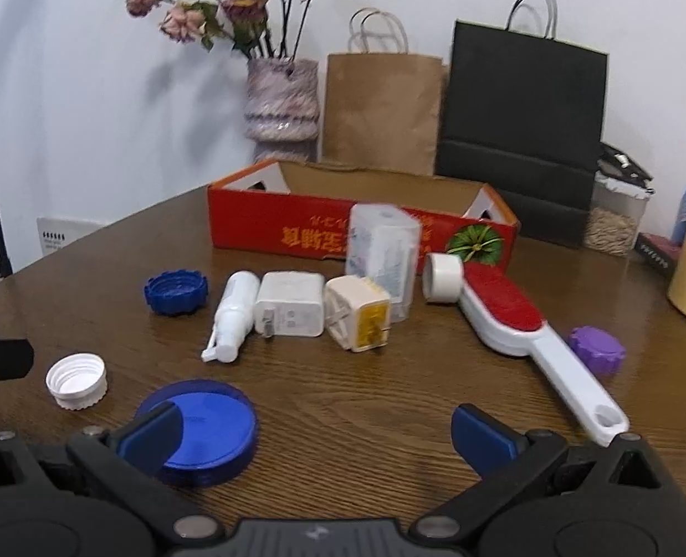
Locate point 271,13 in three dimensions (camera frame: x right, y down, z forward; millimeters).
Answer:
(-130, -527, 682)

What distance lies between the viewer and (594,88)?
493mm

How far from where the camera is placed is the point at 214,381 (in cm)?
22.6

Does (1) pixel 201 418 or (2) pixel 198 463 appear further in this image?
(1) pixel 201 418

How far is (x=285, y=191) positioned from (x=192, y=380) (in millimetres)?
455

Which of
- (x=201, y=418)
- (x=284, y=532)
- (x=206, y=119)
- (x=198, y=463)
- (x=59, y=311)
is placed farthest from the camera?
(x=206, y=119)

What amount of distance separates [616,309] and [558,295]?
8.0 cm

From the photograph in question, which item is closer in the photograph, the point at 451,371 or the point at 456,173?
the point at 451,371

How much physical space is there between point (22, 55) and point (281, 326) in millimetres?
1330

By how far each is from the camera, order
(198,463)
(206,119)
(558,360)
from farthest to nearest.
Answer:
(206,119)
(558,360)
(198,463)

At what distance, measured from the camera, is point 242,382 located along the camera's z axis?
0.25 meters

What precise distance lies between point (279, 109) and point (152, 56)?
431 millimetres

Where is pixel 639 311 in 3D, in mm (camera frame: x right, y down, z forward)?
(359, 32, 403)

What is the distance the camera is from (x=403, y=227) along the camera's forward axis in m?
0.30

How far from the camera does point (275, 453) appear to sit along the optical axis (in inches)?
7.84

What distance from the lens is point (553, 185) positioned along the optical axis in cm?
57.1

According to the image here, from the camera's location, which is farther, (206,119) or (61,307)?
(206,119)

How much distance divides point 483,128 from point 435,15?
0.25m

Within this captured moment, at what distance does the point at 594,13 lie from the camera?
521mm

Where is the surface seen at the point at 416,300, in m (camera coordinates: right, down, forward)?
(0.067, 0.019, 0.370)

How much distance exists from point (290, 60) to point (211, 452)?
61.2 centimetres

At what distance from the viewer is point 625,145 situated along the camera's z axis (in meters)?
0.60

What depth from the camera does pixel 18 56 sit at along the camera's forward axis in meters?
0.85
